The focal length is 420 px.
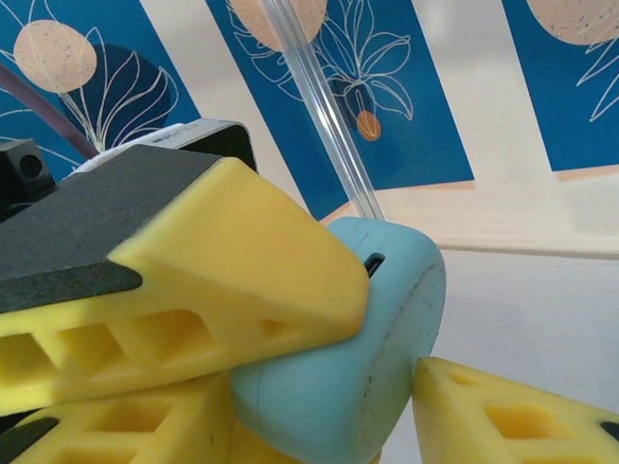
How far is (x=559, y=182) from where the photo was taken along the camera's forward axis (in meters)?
0.555

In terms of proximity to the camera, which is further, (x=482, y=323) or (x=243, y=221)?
(x=482, y=323)

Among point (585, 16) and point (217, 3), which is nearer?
point (585, 16)

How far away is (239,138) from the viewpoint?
0.154 metres

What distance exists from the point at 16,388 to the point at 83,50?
2.306 feet

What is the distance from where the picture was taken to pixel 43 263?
57mm

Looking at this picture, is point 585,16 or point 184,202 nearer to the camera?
point 184,202

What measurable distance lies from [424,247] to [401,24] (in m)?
0.630

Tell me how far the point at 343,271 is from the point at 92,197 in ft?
0.153

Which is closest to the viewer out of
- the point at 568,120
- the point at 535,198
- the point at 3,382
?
the point at 3,382

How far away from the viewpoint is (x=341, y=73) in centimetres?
77.2

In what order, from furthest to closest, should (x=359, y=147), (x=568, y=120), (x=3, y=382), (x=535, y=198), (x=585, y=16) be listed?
(x=359, y=147), (x=535, y=198), (x=568, y=120), (x=585, y=16), (x=3, y=382)

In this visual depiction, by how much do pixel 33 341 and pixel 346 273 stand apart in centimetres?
5.1

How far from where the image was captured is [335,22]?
0.720 meters

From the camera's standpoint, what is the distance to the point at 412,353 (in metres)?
0.087

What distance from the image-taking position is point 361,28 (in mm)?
682

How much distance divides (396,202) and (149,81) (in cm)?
50.1

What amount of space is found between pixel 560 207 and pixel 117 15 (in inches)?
28.50

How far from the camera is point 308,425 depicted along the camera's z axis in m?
0.069

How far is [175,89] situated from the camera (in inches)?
27.32

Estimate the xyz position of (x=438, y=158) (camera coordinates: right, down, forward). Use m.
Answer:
(0.219, -0.125, 0.698)

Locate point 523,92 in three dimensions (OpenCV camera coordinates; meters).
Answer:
(0.280, -0.183, 0.533)

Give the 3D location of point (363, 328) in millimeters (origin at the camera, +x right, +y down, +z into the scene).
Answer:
(9, 17, 72)
